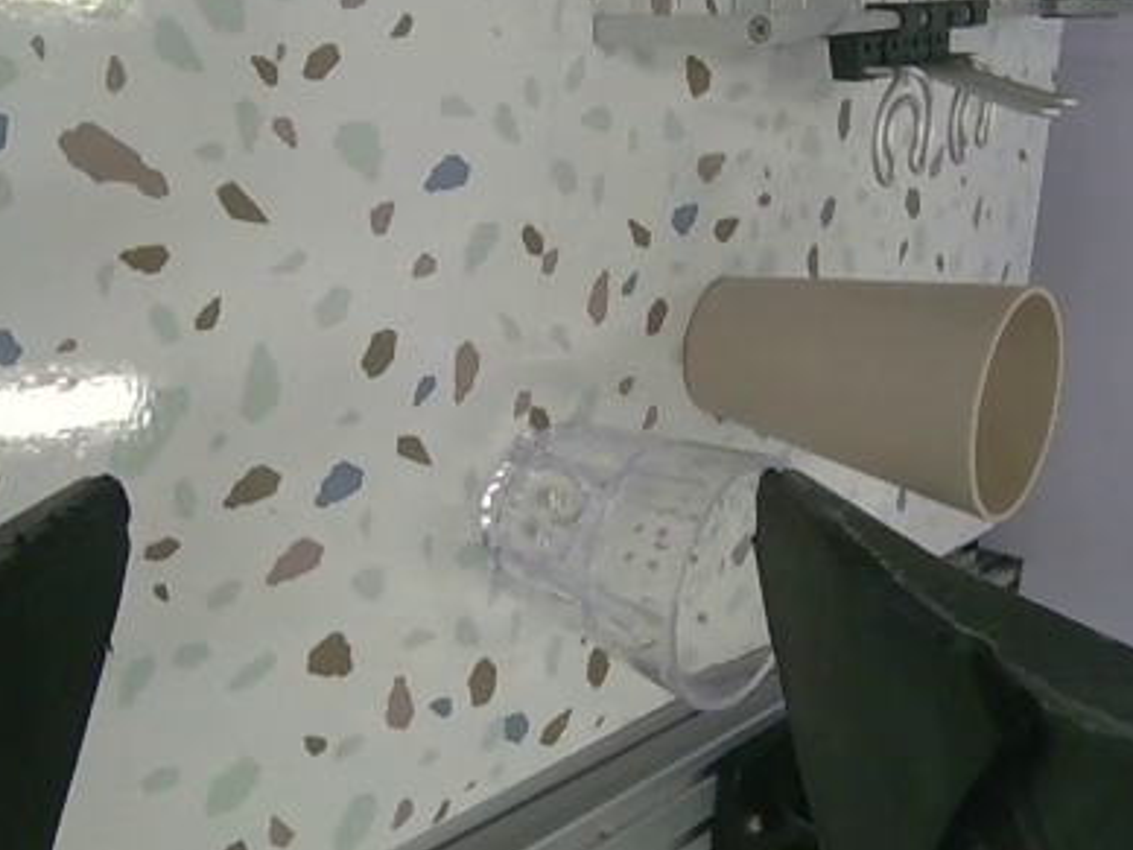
If this photo were flipped top-to-bottom, on which side of centre would the beige cup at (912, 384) be: right or left?
Answer:
right
If the robot kept only the left half of the image, would the beige cup still be visible?
Answer:
no
